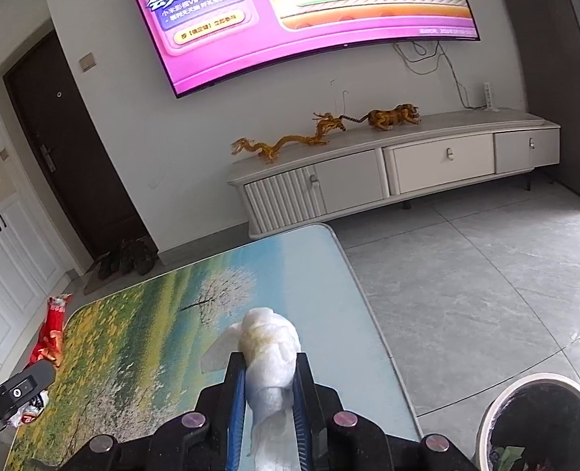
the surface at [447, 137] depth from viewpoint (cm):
114.9
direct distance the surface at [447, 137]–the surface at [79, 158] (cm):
235.7
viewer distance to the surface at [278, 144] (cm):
129.2
